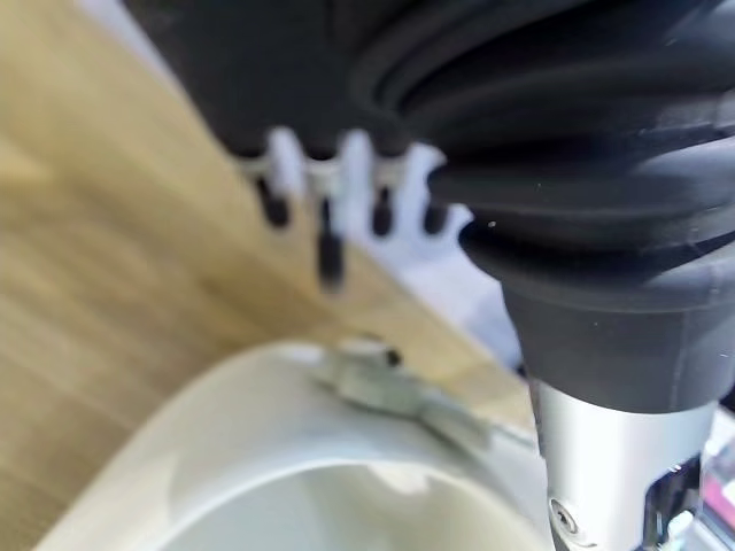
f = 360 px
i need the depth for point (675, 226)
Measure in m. 0.061
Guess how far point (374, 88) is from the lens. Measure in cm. 7.1
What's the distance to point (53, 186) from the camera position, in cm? 19.4
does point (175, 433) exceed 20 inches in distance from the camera no
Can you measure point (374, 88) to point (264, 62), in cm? 2.5
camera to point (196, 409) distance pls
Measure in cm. 20.5
